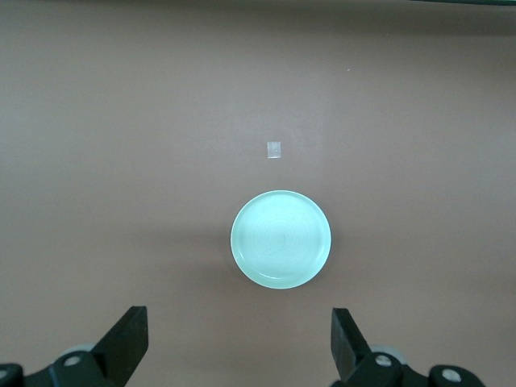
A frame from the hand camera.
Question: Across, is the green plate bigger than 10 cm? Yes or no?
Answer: yes

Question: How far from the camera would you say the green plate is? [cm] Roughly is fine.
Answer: 59 cm

